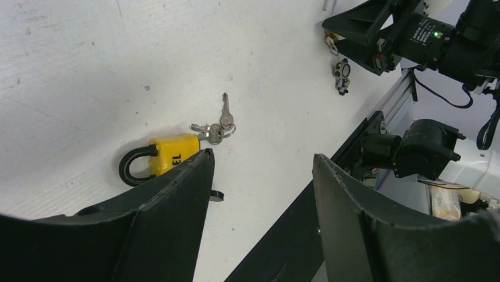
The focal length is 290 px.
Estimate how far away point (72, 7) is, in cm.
21.0
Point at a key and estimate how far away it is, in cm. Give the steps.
Location: (226, 119)
Edges: (226, 93), (226, 130)
Size in pixels = 130 - 93 = 37 px
True size ~ 4.0 cm
Distance from the camera = focal length * true size / size in pixels = 290 * 4.0 / 37 = 31.4 cm
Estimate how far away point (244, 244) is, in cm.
34.1
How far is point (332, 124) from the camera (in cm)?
47.1
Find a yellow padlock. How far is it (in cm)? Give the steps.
Location: (169, 150)
Edges: (120, 176), (196, 136)
Size in pixels = sqrt((196 - 120)**2 + (176 - 136)**2) = 86 px
True size ~ 6.7 cm
Distance from the camera = focal length * true size / size in pixels = 290 * 6.7 / 86 = 22.6 cm
